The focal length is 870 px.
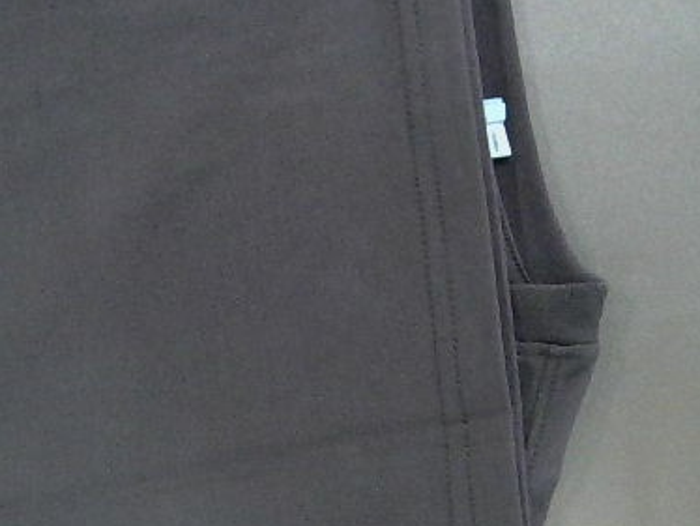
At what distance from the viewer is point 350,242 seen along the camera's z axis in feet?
0.904

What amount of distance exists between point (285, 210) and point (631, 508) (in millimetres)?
140

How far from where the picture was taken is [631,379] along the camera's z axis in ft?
0.874

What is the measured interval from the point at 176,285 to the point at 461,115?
0.347 ft

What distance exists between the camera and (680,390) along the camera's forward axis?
0.265 m

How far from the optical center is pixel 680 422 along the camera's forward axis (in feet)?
0.867

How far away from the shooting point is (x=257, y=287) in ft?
0.908

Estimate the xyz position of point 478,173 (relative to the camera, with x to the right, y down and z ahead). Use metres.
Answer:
(0.040, -0.028, 0.273)

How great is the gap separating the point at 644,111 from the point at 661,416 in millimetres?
93

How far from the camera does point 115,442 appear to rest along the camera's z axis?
0.905 ft

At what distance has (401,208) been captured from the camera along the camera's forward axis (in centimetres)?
27.5

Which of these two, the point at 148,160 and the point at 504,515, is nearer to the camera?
the point at 504,515

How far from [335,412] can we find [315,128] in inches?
3.58

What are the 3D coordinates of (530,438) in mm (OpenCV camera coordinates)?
(55, 54, 265)

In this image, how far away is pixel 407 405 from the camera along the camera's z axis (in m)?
0.269

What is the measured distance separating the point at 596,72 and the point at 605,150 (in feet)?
0.082

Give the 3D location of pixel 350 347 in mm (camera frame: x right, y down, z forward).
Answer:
(0, 27, 272)

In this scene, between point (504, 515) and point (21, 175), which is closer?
point (504, 515)

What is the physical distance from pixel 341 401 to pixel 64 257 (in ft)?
0.340

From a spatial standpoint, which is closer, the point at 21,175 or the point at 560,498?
the point at 560,498

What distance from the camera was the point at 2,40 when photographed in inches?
11.51
